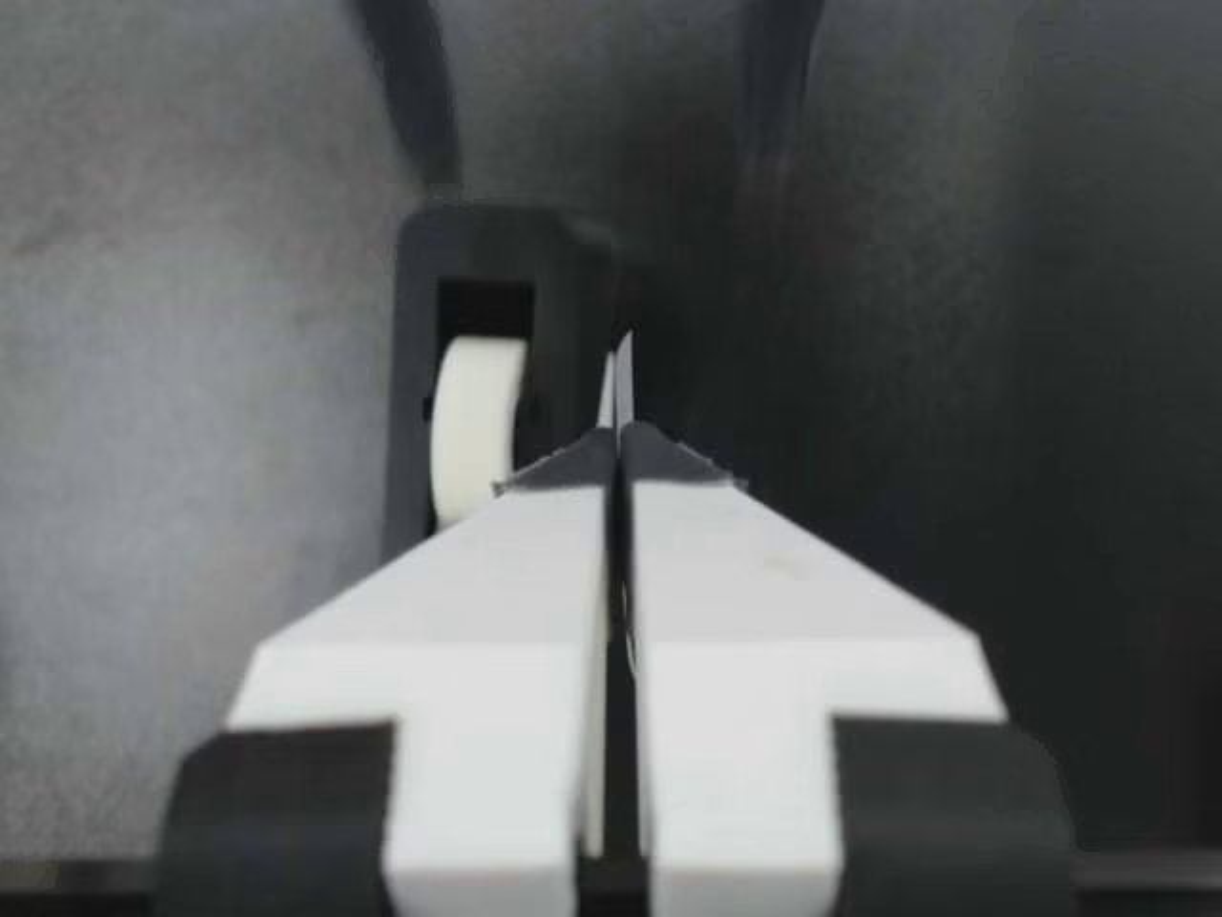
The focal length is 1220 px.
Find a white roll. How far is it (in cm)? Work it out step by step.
Position in the image: (478, 396)
Edge pixels: (432, 427), (512, 436)
Size in the image = √((512 − 432)² + (436 − 427)²) = 81 px
True size ≈ 2.1 cm
Depth = focal length × true size / size in the image = 1220 × 2.1 / 81 = 31.6 cm
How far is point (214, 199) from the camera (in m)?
0.40
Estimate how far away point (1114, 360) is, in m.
0.36
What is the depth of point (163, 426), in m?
0.39
